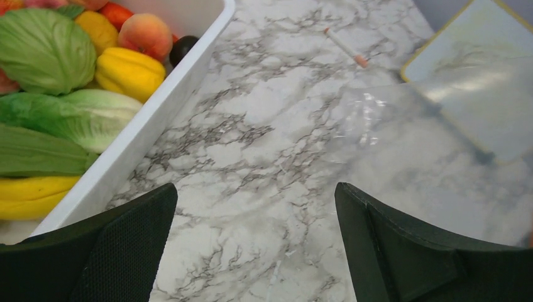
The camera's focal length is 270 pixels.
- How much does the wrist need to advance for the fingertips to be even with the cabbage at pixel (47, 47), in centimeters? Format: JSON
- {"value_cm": 20.5}
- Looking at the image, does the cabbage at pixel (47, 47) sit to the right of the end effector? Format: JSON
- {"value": false}
